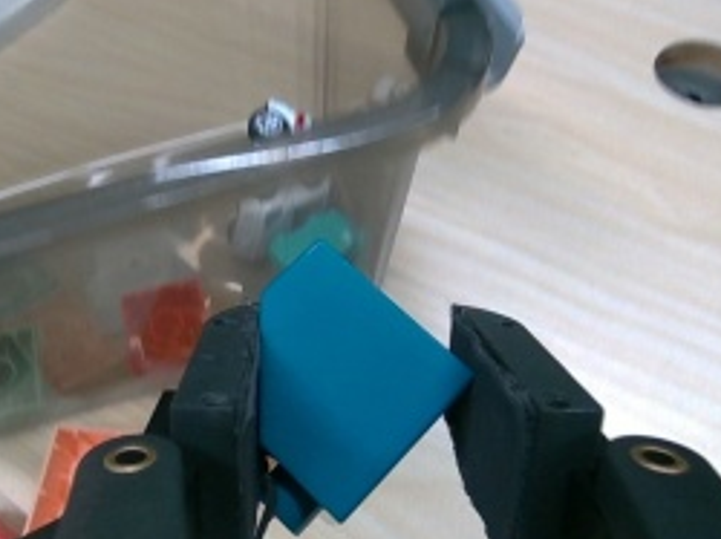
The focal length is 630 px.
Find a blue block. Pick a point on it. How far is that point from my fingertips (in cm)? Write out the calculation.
Where the fingertips would meet: at (354, 350), depth ≈ 11.2 cm
Blue block: at (361, 379), depth ≈ 9.1 cm
Forward = object depth - fingertip depth = 9.1 - 11.2 = -2.1 cm
Right of the fingertips ≈ -0.1 cm
Down from the fingertips ≈ 0.3 cm
Distance = √(forward² + right² + down²) = √((-2.1)² + (-0.1)² + 0.3²) = 2.1 cm
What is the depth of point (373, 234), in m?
0.20
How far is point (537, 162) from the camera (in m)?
0.30
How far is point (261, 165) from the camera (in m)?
0.14
